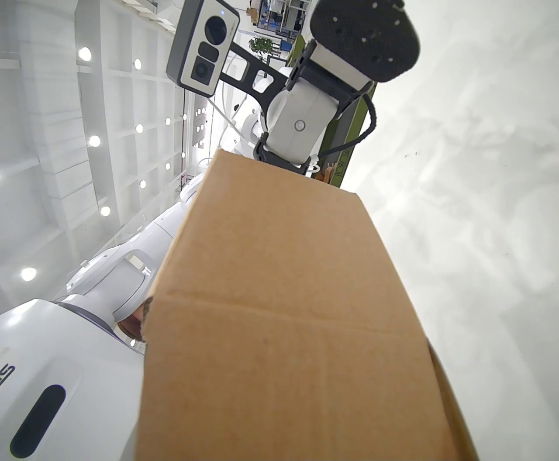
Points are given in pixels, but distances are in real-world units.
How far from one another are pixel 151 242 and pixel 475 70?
59.9 centimetres

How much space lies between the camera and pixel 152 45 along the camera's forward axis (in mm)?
4337

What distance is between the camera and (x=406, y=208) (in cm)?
34.0

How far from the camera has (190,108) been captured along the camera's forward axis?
5842 mm

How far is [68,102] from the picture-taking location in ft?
10.05

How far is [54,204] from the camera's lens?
326.7cm

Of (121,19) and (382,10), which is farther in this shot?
(121,19)

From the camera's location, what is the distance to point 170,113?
538.3 cm

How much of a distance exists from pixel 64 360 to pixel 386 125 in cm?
62.2

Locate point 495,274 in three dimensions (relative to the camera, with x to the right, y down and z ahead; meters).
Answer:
(0.236, 0.060, 0.198)

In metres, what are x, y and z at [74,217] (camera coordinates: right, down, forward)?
(-3.523, -0.009, 3.504)

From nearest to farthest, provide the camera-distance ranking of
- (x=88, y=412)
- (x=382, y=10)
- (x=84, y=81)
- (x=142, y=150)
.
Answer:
(x=382, y=10) < (x=88, y=412) < (x=84, y=81) < (x=142, y=150)

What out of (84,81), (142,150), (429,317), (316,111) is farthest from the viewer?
(142,150)

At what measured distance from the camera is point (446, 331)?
9.43 inches

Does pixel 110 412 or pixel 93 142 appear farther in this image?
pixel 93 142

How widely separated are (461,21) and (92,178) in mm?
5059

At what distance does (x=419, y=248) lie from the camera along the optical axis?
303mm

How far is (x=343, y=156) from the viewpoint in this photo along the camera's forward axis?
929mm

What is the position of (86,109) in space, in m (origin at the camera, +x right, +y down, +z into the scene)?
(-3.253, -1.901, 3.416)

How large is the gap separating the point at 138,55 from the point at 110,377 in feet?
19.02

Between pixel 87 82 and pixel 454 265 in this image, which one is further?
pixel 87 82

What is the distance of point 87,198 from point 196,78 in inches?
193.32

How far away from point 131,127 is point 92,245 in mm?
2559
